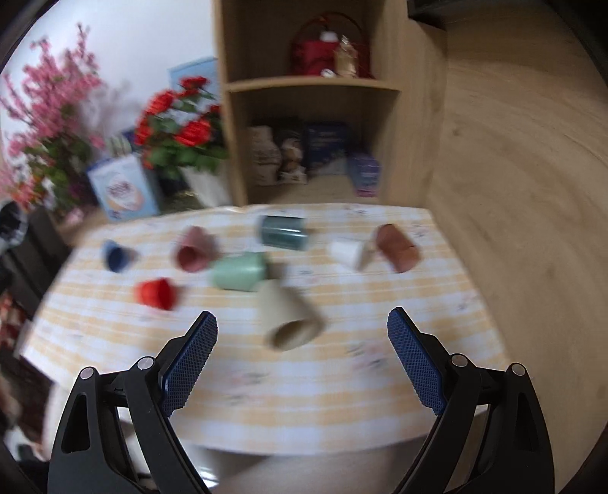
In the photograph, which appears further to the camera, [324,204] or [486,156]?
[324,204]

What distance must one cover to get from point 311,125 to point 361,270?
0.551 meters

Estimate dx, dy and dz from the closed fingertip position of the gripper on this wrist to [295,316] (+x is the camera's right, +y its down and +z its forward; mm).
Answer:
(-6, 50, 182)

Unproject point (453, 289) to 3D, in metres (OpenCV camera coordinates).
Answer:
(0.315, 0.075, 0.403)

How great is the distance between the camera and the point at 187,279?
1.495ft

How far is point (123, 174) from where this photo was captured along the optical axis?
604 mm

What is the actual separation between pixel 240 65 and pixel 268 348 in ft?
2.317

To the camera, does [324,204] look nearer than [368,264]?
No

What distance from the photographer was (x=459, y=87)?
33.1cm

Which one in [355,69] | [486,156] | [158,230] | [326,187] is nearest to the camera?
[486,156]

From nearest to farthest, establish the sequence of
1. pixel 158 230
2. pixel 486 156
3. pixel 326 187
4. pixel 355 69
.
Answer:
pixel 486 156, pixel 355 69, pixel 158 230, pixel 326 187

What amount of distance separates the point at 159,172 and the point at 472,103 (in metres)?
0.967

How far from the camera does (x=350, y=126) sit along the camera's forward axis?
76.5 cm

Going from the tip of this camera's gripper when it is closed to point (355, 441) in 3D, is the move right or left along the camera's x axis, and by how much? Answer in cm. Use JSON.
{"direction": "right", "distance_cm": 7.2}

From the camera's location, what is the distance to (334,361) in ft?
1.060

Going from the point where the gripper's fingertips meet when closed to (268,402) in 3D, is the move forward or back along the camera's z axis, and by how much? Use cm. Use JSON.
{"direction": "forward", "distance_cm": 14.9}

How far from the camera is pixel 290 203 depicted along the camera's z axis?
703 millimetres

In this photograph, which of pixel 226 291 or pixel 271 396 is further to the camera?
pixel 226 291

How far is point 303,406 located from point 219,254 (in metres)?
0.363

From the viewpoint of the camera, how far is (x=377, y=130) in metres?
0.622

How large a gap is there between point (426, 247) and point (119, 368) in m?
0.697

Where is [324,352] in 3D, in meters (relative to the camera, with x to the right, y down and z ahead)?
(0.038, 0.152, 0.335)

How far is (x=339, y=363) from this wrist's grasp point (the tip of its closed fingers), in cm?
23.6

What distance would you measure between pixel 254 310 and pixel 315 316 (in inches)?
4.21

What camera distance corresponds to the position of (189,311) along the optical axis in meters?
0.397

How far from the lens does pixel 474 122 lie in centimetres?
33.0

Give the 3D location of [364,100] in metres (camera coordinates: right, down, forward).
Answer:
(0.227, -0.527, 0.671)
